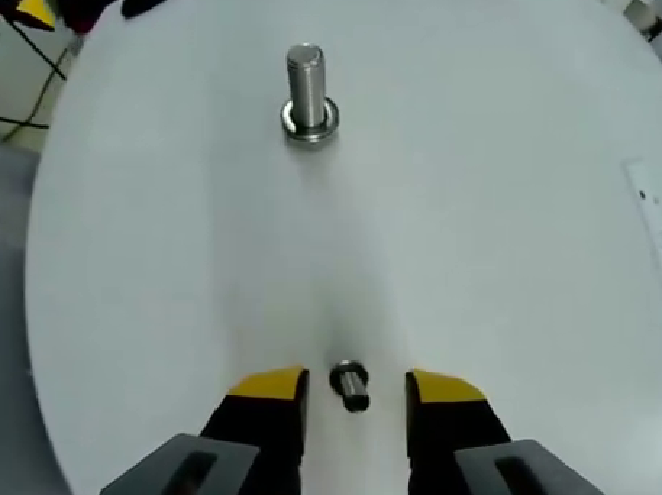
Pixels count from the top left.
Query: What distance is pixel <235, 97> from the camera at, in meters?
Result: 0.200 m
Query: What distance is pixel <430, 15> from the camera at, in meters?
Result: 0.232 m
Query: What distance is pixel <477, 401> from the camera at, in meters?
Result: 0.076 m
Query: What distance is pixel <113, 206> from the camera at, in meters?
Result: 0.179 m
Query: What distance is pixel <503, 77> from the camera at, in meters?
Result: 0.211 m
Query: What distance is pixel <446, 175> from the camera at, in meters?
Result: 0.184 m
